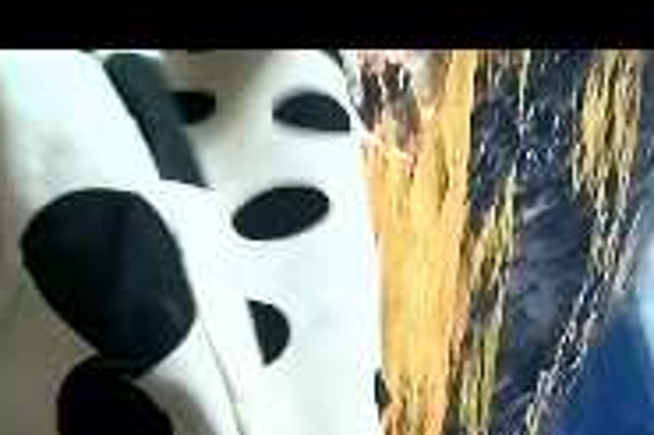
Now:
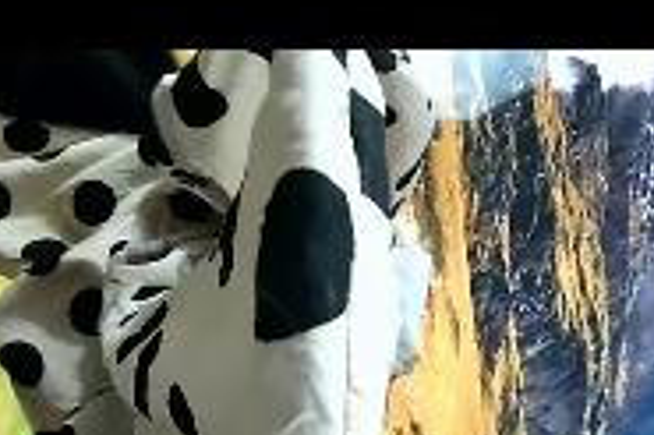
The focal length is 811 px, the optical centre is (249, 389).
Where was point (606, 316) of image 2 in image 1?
[627, 178]
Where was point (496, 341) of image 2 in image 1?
[489, 197]
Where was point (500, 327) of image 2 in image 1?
[496, 178]
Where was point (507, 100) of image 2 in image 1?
out of view
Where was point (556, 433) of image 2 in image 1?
[538, 319]
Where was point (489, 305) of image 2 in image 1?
[488, 149]
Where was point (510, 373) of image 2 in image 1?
[498, 239]
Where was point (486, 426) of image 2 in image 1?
[456, 305]
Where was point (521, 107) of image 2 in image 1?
out of view
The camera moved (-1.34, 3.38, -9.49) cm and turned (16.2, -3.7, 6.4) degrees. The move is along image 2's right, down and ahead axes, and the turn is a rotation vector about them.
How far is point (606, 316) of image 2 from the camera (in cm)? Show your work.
Match in image 1: (627, 178)
Lens distortion: small
With the camera's turn undone = (627, 178) rotated by (-16.2, 3.7, -6.4) degrees = (663, 366)
Parallax in x = 663 - 606 = 57 px
Pixels from centre = 663 - 249 = 414 px
Depth = (focal length × move right - pixels from centre × move ahead) / parallax = (811 × (-1.34) - 414 × (-9.49)) / 57 = (-1086.74 - (-3928.86)) / 57 = 2842.12 / 57 = 49.9 cm
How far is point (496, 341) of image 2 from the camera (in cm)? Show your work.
Match in image 1: (489, 197)
Lens distortion: small
With the camera's turn undone = (489, 197) rotated by (-16.2, 3.7, -6.4) degrees = (529, 400)
Parallax in y = 400 - 341 = 59 px
Pixels from centre = 400 - 389 = 11 px
Depth = (focal length × move down - pixels from centre × move ahead) / parallax = (811 × 3.38 - 11 × (-9.49)) / 59 = (2741.18 - (-104.39)) / 59 = 2845.57 / 59 = 48.2 cm
